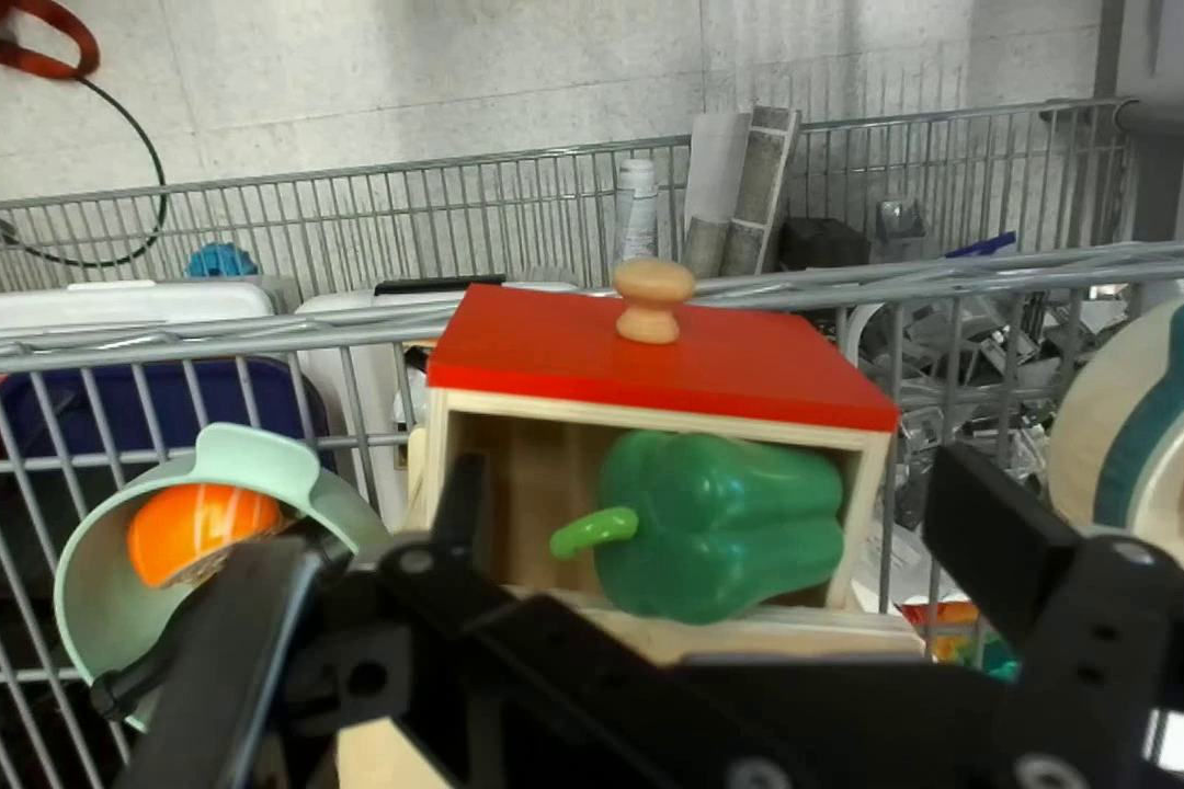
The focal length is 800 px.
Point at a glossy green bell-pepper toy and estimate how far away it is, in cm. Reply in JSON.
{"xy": [713, 533], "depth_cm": 17.2}
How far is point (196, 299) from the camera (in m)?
0.706
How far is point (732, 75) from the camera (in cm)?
90.1
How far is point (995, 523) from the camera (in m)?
0.136
